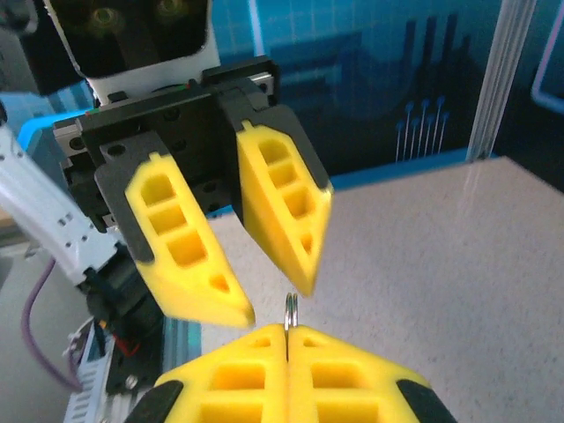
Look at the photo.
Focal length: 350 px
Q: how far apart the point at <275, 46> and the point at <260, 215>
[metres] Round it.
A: 0.57 m
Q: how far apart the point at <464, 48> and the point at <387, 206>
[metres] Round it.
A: 0.36 m
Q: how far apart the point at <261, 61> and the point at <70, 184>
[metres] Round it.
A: 0.10 m
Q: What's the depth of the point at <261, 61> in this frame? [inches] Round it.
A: 6 in
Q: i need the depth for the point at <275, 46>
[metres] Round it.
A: 0.62 m
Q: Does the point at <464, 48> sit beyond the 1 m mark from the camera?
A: no
